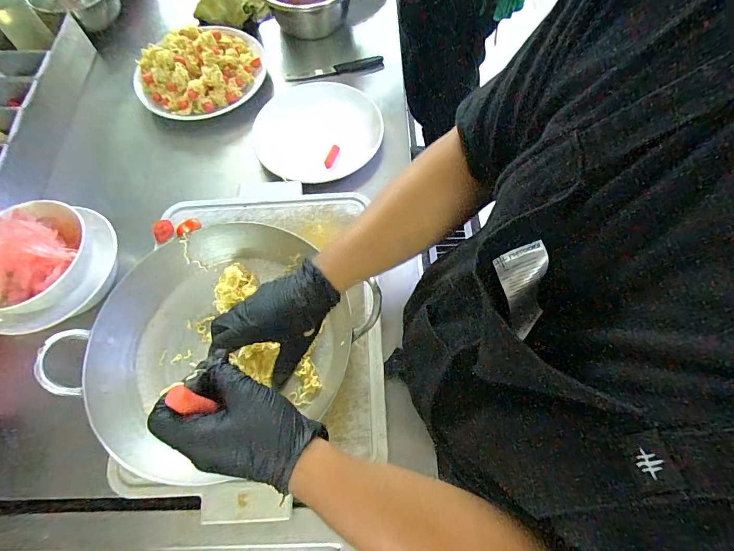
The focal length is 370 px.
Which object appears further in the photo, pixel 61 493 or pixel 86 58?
pixel 86 58

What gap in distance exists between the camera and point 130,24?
0.905 metres

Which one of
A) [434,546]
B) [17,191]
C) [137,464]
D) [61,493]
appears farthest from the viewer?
[17,191]

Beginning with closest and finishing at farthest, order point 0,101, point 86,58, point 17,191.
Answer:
point 17,191 → point 0,101 → point 86,58

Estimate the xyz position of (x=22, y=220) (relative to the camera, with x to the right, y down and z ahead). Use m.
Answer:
(-0.441, -0.070, 0.478)

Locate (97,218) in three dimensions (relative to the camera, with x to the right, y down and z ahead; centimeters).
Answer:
(-39.3, -8.2, 54.4)

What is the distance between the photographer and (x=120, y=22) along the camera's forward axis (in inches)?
35.13

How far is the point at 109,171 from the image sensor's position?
0.704 meters

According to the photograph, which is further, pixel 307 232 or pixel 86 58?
pixel 86 58

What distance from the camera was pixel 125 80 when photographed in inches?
32.61

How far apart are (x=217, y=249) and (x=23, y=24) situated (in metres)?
0.653

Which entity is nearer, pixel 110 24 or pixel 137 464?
pixel 137 464

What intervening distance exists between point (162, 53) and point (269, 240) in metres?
0.483

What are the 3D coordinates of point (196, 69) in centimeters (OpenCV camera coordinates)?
(-33.5, -40.5, 73.3)

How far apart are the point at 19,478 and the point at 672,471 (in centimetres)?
70.0

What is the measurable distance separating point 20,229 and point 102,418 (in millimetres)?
263

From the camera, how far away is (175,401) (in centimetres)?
27.0

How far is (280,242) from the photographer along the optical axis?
540 millimetres

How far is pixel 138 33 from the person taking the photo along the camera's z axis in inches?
36.63

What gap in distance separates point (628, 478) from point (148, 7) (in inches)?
48.79

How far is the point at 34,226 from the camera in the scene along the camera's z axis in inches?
19.01

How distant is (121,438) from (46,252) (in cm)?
25.6

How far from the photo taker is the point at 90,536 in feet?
1.503
